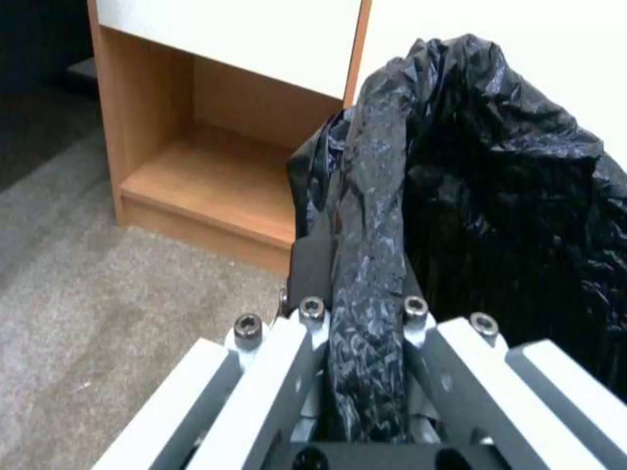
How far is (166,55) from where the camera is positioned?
2.097 ft

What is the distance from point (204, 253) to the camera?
0.61 m

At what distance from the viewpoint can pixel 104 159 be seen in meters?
0.73

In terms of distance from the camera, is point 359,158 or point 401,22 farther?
point 401,22

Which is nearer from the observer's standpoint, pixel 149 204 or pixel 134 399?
pixel 134 399

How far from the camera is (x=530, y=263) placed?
0.675 feet

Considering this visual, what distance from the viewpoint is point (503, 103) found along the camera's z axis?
0.17m

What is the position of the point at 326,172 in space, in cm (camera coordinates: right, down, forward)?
(0.7, -2.3, 15.8)

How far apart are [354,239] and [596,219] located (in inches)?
6.86

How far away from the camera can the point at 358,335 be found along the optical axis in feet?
0.28

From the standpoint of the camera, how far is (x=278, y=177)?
0.71 meters

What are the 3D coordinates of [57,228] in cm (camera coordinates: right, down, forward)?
(-46.1, -0.8, 57.2)

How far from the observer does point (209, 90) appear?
0.79 meters

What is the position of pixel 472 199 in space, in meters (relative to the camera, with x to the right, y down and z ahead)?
(0.101, -0.016, 0.202)

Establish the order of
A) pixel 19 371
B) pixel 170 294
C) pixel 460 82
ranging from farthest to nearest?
pixel 170 294 → pixel 19 371 → pixel 460 82

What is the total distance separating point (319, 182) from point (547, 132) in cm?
13.1

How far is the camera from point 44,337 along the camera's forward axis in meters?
0.44

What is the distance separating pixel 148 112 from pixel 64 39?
15.0 cm

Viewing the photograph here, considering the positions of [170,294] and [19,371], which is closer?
[19,371]

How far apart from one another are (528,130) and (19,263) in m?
0.68

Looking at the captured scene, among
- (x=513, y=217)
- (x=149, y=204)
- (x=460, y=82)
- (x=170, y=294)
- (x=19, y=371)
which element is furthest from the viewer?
(x=149, y=204)

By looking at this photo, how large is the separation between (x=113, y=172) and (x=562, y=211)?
2.069 feet

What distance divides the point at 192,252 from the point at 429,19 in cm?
48.7
